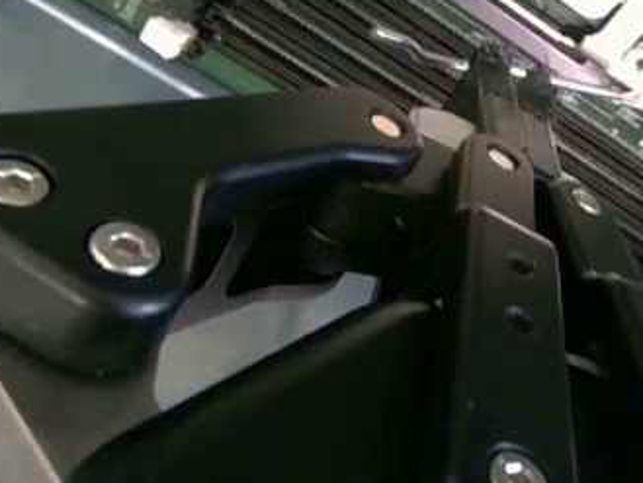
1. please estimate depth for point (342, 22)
roughly 18.1 cm
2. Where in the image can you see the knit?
not in frame
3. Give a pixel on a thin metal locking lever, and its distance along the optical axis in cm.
(419, 45), 18.1 cm
